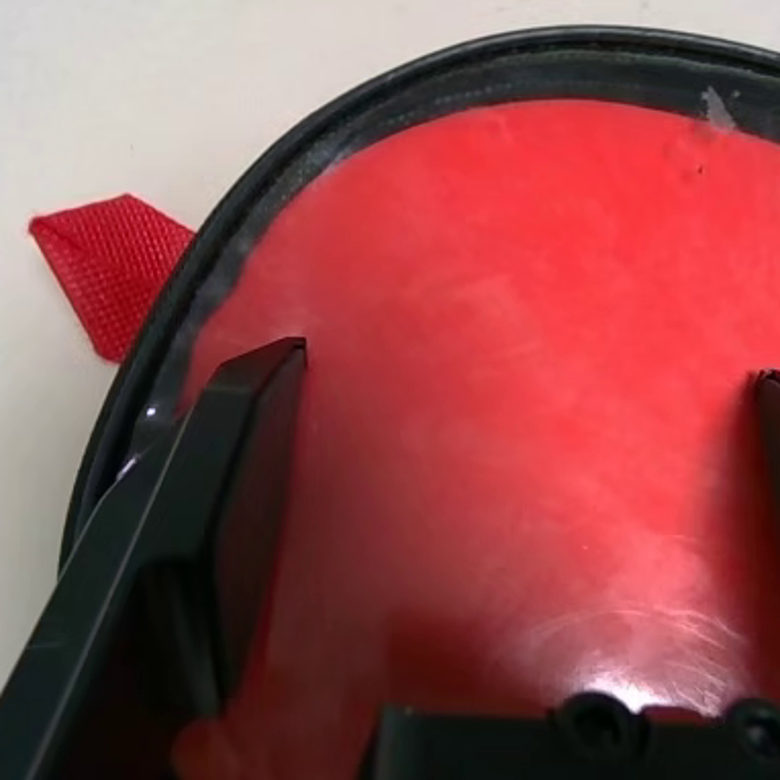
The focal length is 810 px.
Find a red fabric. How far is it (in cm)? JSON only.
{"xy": [113, 252], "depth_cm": 15.4}
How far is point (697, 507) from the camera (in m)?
0.119
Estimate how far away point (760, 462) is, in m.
0.123
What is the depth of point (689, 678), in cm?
10.9
